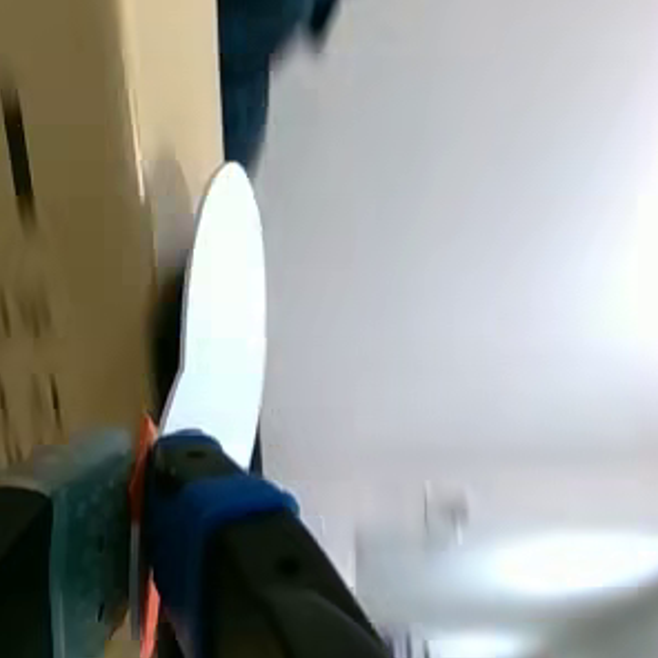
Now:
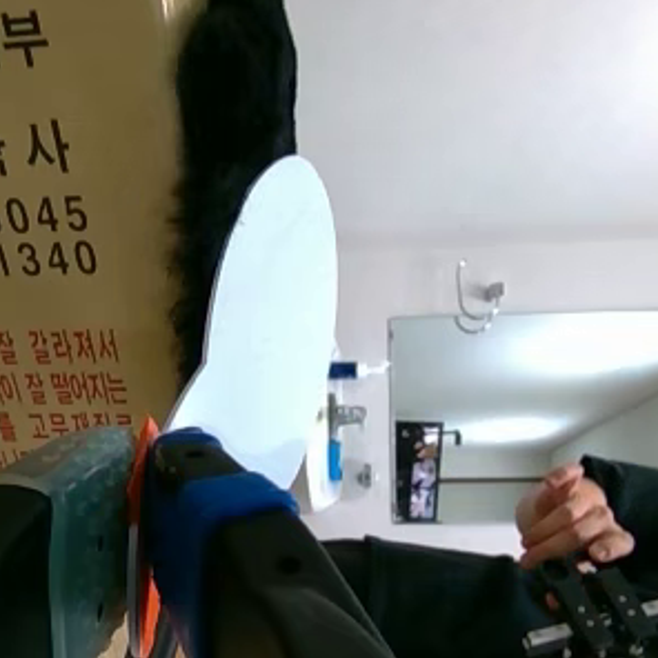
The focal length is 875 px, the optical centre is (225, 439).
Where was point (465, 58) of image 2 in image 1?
[432, 296]
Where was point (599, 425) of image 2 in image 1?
[568, 652]
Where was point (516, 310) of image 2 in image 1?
[481, 520]
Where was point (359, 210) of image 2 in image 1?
[332, 425]
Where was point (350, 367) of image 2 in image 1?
hidden
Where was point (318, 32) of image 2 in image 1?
[299, 265]
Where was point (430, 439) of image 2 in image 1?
[397, 654]
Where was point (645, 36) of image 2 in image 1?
[595, 287]
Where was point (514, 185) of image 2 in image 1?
[479, 411]
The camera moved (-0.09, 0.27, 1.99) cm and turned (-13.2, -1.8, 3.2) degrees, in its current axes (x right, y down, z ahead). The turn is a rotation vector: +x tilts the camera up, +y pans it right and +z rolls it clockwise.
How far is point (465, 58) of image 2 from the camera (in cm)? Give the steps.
Same point in image 1: (432, 296)
Lens distortion: small
Corrected for the turn = (432, 296) rotated by (13.2, 1.8, -3.2) degrees = (462, 61)
Disparity in x = 462 - 465 = -3 px, too small to triangulate
Depth ≈ 155.1 cm
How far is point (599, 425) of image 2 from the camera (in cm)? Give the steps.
Same point in image 1: (568, 652)
Lens distortion: small
Corrected for the turn = (568, 652) rotated by (13.2, 1.8, -3.2) degrees = (596, 428)
Disparity in x = 596 - 599 = -3 px, too small to triangulate
Depth ≈ 267.1 cm
